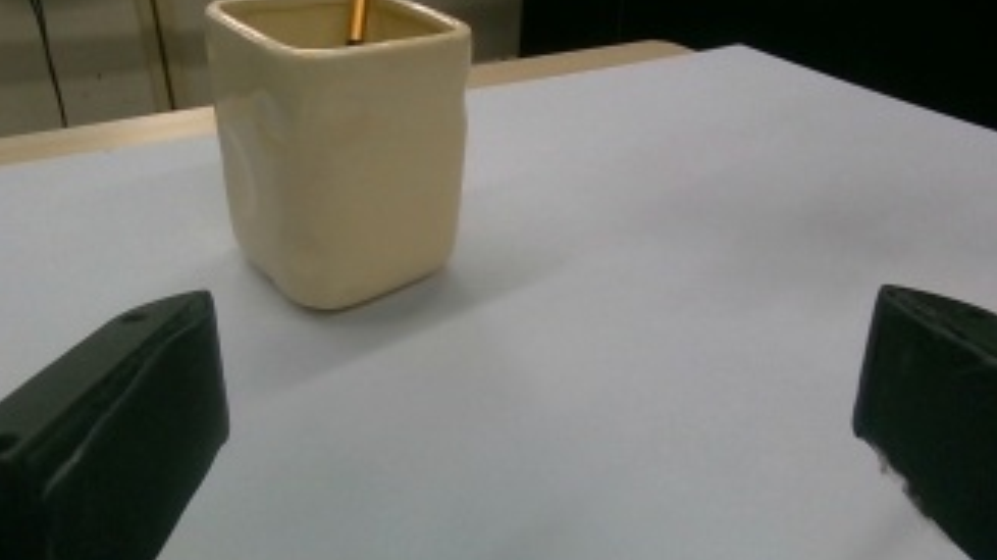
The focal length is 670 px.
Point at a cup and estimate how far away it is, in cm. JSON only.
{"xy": [340, 117], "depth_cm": 22.6}
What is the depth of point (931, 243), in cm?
37.2
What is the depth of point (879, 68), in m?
1.06
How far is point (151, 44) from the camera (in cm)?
135.6
